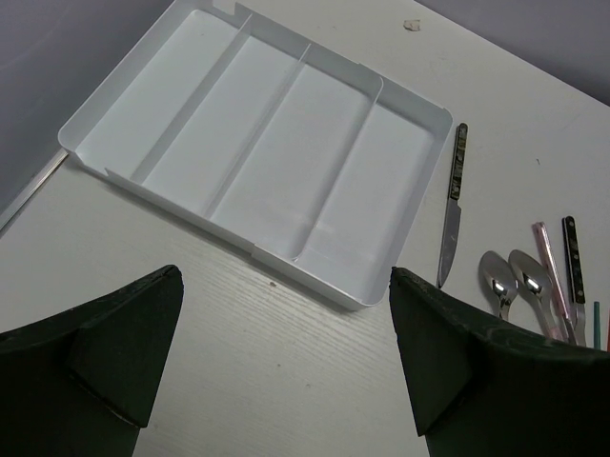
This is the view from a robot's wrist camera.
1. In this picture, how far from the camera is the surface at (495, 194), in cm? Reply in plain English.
Depth: 47.6 cm.
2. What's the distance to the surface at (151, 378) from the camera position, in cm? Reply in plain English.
Roughly 11.9 cm.
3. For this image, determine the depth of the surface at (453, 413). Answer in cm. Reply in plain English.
I'd say 8.7 cm.
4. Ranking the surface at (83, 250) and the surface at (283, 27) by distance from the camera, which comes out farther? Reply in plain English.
That would be the surface at (283, 27).
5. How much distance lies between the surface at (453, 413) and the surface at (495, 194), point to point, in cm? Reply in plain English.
It's about 45.5 cm.
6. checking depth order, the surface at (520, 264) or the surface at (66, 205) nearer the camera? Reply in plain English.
It's the surface at (66, 205).
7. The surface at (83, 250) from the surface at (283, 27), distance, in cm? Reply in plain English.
Just about 34.0 cm.
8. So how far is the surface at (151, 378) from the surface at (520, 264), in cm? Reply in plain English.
Estimated: 45.3 cm.
